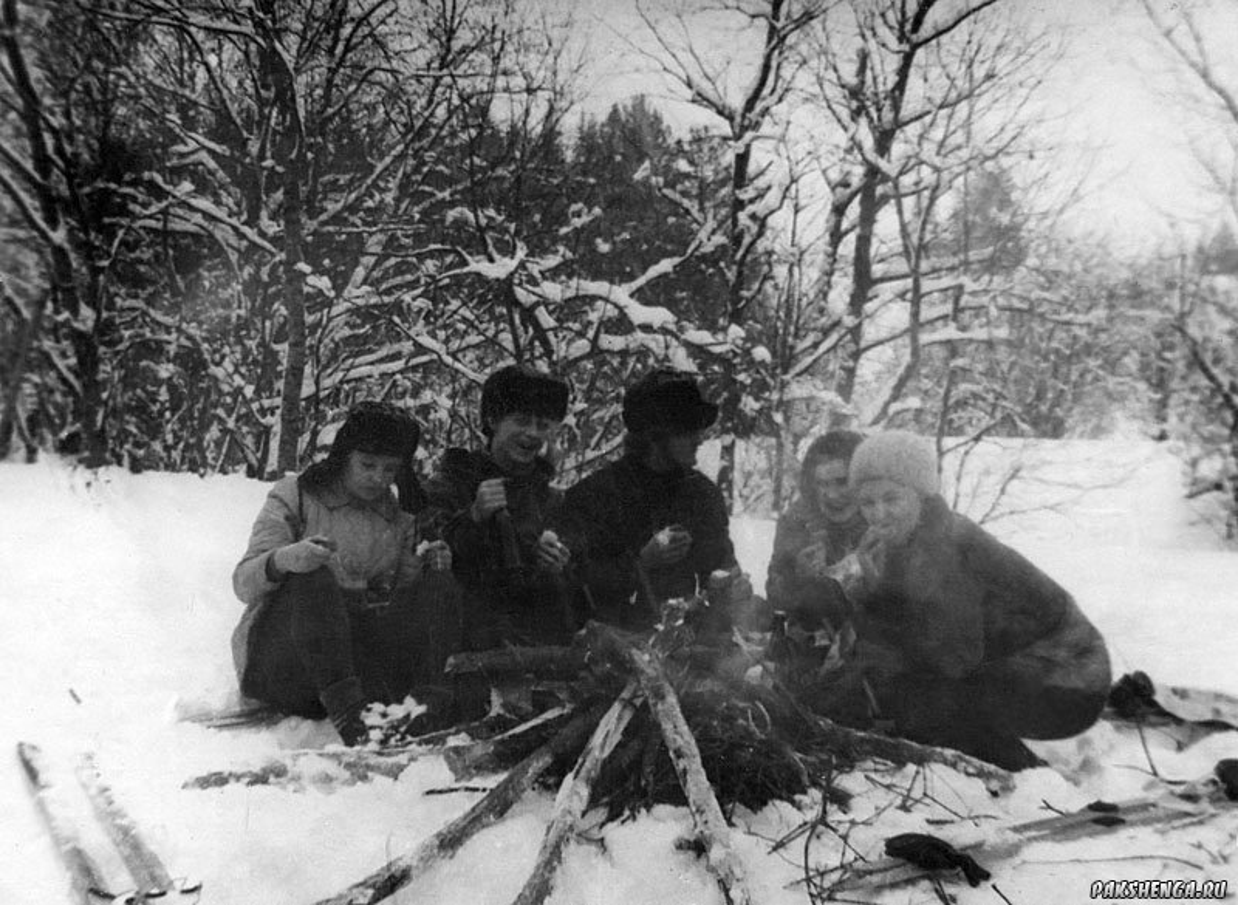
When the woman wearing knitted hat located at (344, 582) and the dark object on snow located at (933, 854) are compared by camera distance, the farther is the woman wearing knitted hat.
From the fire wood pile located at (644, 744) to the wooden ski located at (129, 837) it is 3.6 ft.
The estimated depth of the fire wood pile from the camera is 7.1 ft.
